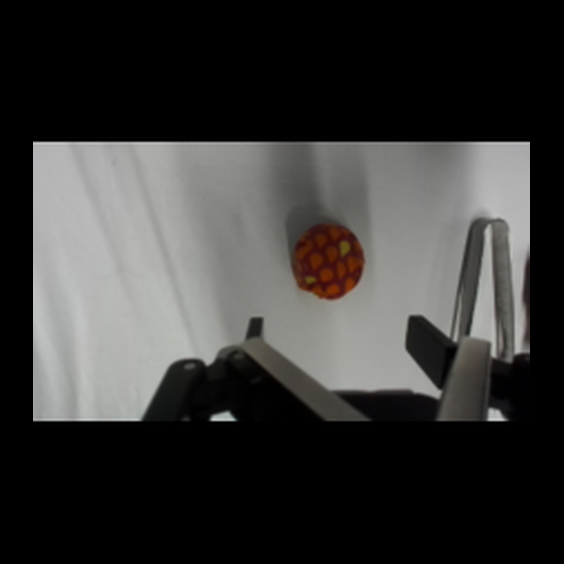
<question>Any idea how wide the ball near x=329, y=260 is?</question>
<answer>5.9 centimetres</answer>
